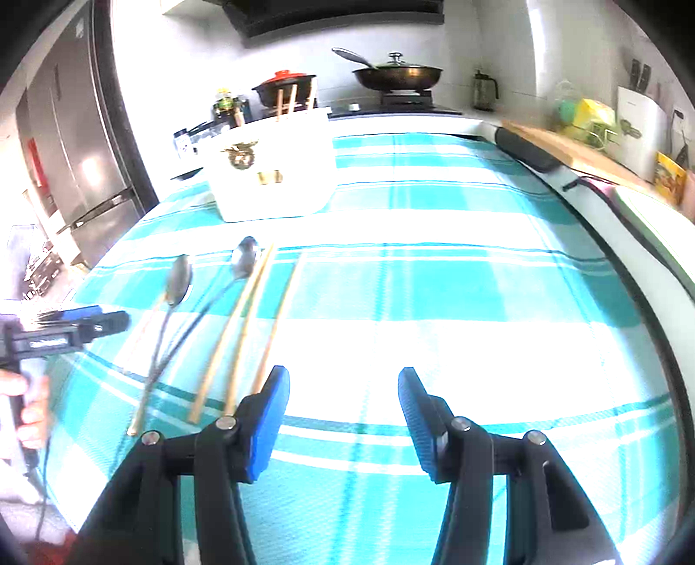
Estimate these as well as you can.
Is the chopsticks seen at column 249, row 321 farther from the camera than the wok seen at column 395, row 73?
No.
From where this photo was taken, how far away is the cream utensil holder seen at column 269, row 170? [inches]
11.2
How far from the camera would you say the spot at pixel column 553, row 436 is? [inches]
4.1
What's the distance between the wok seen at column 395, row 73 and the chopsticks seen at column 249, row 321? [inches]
34.4
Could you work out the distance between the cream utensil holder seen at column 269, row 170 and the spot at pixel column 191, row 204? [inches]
11.8
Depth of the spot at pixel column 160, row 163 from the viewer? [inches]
27.3
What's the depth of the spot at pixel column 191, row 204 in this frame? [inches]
18.5
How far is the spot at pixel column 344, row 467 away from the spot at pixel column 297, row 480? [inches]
1.1
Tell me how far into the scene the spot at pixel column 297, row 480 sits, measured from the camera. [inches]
4.7
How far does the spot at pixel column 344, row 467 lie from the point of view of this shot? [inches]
4.8
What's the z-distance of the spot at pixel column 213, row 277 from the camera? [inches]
10.3
